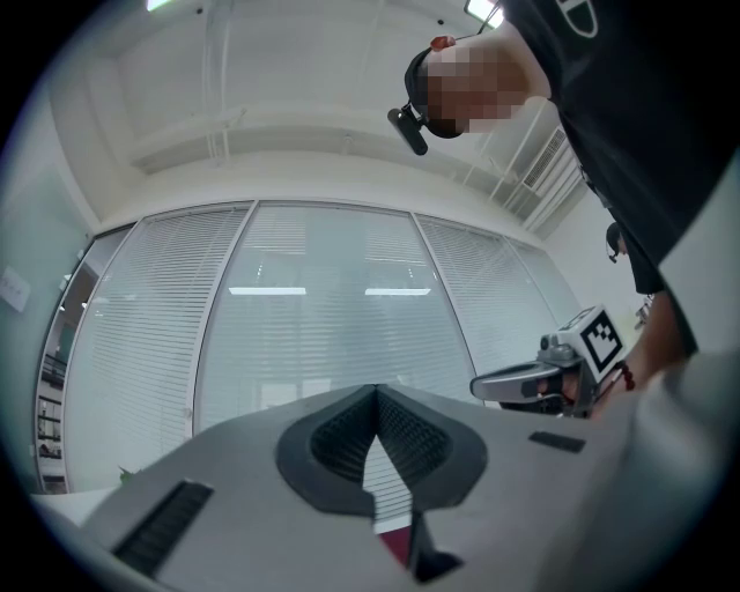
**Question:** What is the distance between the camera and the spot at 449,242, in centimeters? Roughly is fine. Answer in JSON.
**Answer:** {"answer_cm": 115}

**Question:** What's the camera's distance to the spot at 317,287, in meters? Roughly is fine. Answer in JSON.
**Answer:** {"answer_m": 0.75}

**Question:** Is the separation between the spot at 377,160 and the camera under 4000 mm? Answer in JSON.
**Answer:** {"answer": true}

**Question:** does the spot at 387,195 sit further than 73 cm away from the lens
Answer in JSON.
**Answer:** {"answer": true}

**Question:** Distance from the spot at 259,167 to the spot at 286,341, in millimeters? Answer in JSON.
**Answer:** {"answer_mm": 1676}

